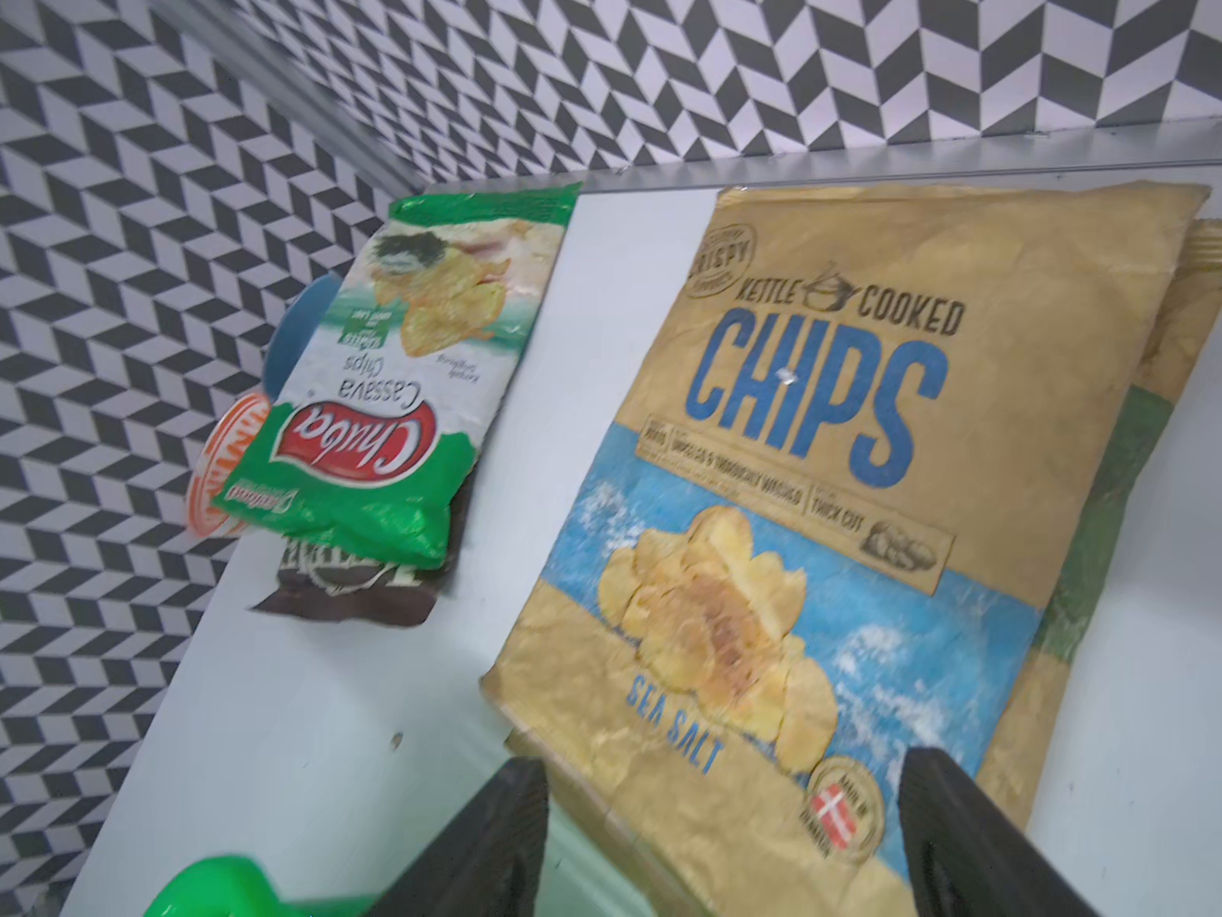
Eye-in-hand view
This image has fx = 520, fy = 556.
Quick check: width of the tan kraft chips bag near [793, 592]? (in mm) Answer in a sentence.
From the image, the width of the tan kraft chips bag near [793, 592] is estimated at 195 mm.
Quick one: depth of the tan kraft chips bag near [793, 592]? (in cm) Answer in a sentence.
Relative to the camera, the tan kraft chips bag near [793, 592] sits at a depth of 20.3 cm.
